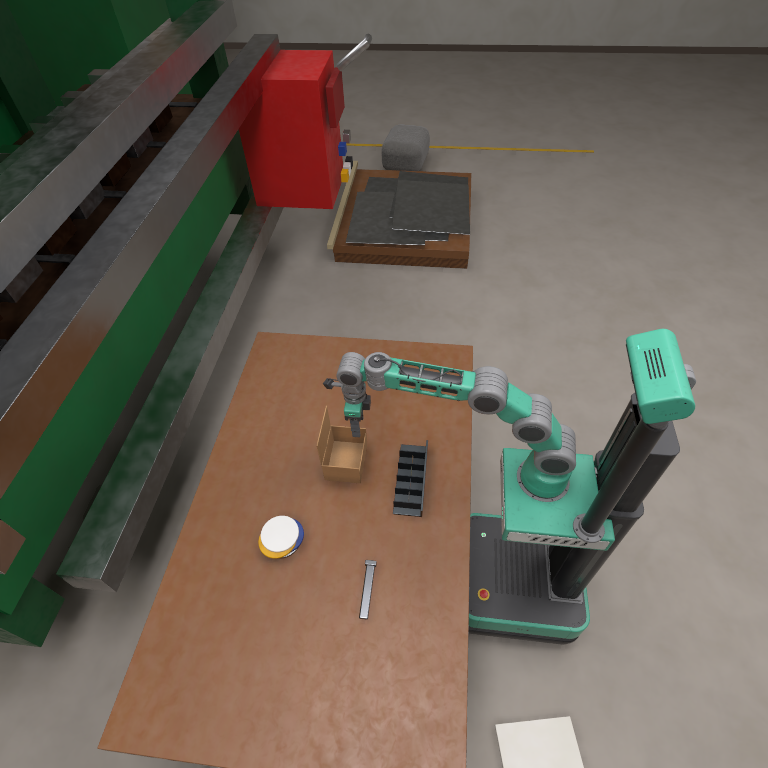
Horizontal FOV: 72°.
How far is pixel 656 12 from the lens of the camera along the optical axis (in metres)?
6.387

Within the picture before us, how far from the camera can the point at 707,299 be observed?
11.875 feet

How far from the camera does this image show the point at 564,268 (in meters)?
3.879

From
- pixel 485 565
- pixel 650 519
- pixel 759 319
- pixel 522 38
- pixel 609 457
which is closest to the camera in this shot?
pixel 609 457

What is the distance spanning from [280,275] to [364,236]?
2.257 ft

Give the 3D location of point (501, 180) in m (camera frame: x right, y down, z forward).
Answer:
(1.047, -1.814, 4.694)

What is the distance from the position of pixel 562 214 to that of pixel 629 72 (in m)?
3.209

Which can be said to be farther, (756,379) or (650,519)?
(756,379)

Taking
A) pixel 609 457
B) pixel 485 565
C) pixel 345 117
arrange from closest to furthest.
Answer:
pixel 609 457 < pixel 485 565 < pixel 345 117

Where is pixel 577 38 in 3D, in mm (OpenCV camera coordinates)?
(2457, -4388, 6688)

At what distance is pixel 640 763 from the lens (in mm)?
1987

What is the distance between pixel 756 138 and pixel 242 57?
16.125 ft

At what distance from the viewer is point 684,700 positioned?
83.19 inches

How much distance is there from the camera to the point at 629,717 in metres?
2.082

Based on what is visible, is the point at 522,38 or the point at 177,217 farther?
the point at 522,38

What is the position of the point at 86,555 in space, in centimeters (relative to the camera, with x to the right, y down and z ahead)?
(-108.9, 62.8, 192.9)

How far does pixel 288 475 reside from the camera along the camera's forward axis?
189.0cm

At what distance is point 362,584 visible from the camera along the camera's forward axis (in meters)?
1.634

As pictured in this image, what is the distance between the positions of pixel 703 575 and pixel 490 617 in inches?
43.30

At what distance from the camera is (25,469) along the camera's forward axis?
1816 mm

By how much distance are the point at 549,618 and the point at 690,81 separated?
6437 millimetres

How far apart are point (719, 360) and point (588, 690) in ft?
7.143

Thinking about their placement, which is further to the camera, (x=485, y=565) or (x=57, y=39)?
(x=57, y=39)
